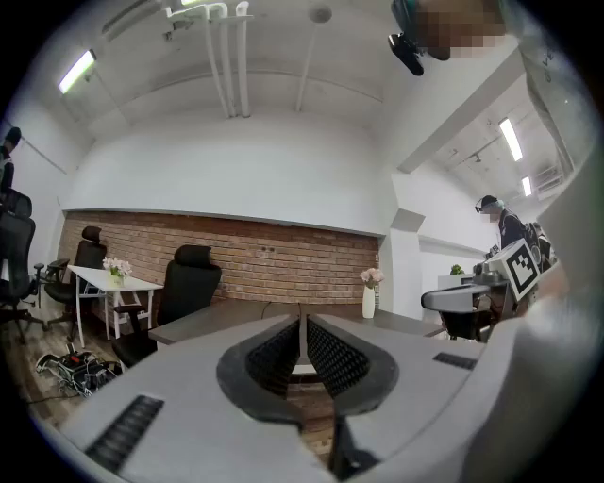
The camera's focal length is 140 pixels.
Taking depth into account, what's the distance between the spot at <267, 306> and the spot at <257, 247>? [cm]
About 50.6 centimetres
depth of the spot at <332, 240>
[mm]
About 1361 millimetres
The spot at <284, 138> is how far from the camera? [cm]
About 140.1 centimetres
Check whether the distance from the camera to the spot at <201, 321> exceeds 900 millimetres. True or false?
False
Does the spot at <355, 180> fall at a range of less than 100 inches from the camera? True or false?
True
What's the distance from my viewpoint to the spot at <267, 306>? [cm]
About 97.2 centimetres
